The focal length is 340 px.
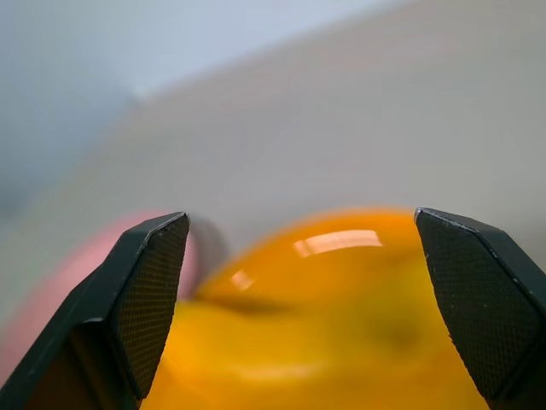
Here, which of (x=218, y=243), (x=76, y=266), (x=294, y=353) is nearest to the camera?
(x=294, y=353)

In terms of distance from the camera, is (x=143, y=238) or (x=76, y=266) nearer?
(x=143, y=238)

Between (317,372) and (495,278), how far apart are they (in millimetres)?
112

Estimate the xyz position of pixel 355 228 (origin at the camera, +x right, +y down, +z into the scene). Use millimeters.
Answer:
(50, 14, 193)

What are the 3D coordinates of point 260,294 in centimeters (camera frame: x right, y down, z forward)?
(-0.5, 5.4, 20.4)

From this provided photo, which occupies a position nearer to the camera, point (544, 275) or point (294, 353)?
point (544, 275)

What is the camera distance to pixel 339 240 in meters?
0.20

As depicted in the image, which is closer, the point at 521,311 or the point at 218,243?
the point at 521,311

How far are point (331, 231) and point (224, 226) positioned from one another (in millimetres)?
104

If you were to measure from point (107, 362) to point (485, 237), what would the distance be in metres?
0.08

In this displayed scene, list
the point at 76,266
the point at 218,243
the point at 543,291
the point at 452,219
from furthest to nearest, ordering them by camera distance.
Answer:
the point at 76,266 > the point at 218,243 > the point at 452,219 > the point at 543,291

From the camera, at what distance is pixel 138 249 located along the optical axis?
2.74 inches

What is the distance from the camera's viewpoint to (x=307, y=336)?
0.558 ft

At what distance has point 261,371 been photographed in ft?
0.55

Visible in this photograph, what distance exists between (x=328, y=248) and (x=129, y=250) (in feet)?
0.48

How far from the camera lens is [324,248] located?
0.20 meters

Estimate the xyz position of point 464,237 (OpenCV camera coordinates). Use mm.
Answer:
(45, 7, 76)

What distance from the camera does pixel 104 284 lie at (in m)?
0.06

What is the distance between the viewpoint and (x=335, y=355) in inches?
6.13

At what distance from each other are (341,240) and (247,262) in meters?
0.06

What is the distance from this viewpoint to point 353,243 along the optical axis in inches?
7.56

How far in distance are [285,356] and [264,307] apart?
3.6 cm

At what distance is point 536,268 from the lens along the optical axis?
0.214 feet
